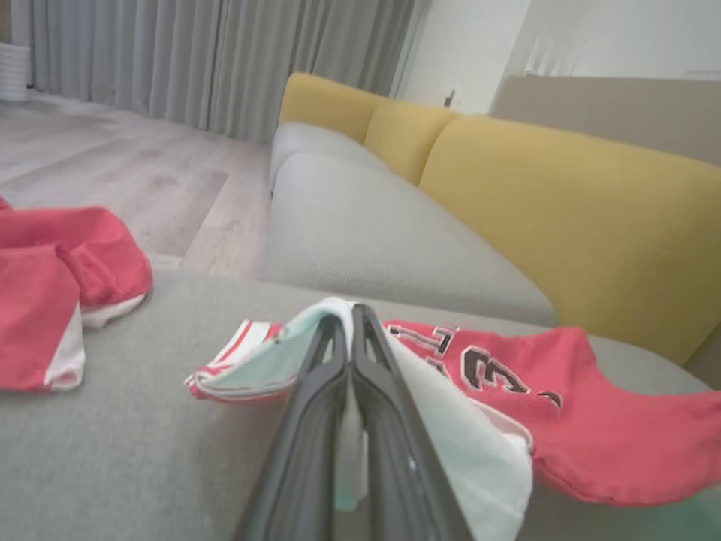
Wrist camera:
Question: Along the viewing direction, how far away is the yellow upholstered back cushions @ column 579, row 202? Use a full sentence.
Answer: The range from the camera to the yellow upholstered back cushions @ column 579, row 202 is 82.7cm.

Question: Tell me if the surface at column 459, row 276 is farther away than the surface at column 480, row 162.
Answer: No

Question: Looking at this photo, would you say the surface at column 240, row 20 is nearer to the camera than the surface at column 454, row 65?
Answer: No

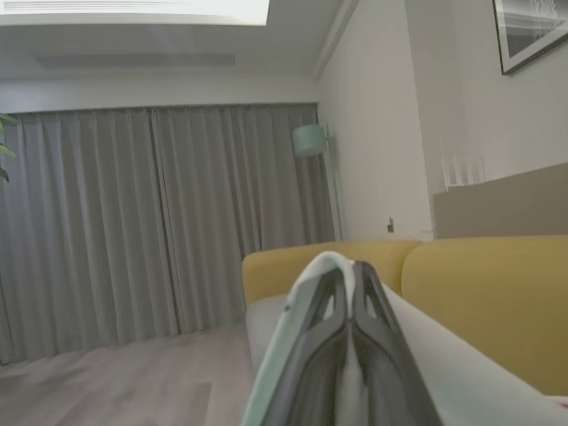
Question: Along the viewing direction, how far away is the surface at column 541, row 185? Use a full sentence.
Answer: The range from the camera to the surface at column 541, row 185 is 107.1cm.

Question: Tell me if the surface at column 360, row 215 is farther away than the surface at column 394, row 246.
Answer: Yes

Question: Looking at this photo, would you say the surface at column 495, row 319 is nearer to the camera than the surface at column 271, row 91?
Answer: Yes

